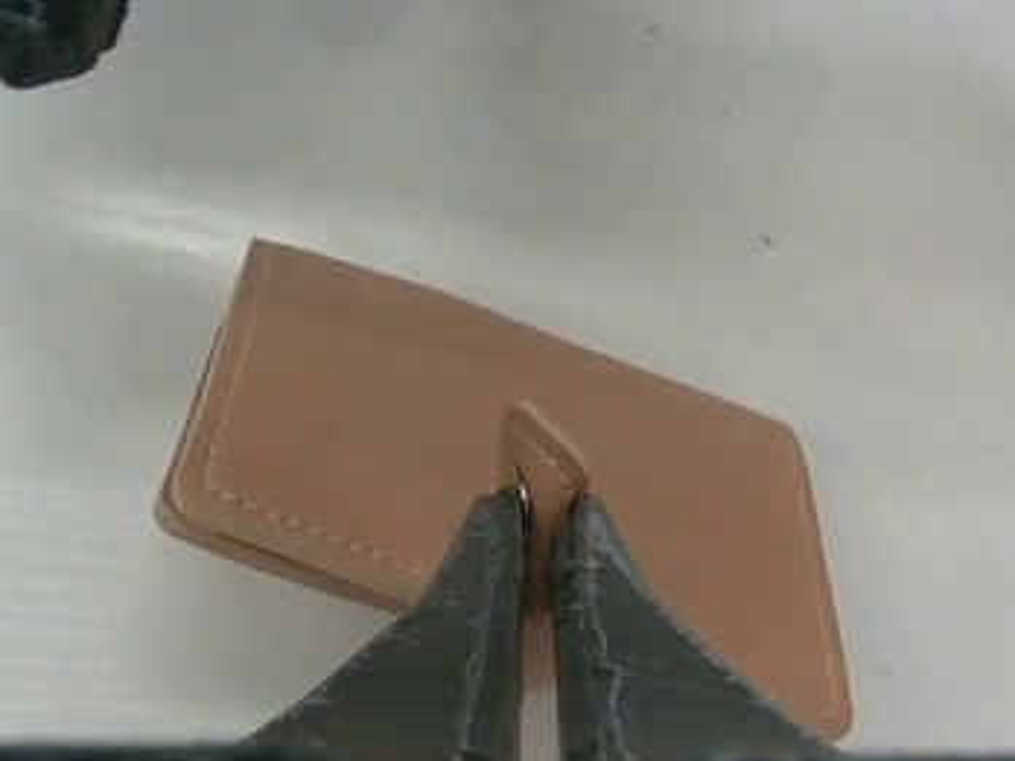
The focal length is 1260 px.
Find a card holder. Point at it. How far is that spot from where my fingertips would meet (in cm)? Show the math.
Where the fingertips would meet: at (540, 520), depth ~ 15.0 cm
Card holder: at (348, 430), depth ~ 17.3 cm
Forward = object depth - fingertip depth = 17.3 - 15.0 = 2.3 cm
Right of the fingertips ~ -2.7 cm
Down from the fingertips ~ -1.0 cm
Distance = sqrt(forward**2 + right**2 + down**2) = sqrt(2.3**2 + (-2.7)**2 + (-1.0)**2) = 3.7 cm
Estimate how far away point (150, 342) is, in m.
0.217
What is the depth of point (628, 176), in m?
0.257
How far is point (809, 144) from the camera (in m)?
0.274
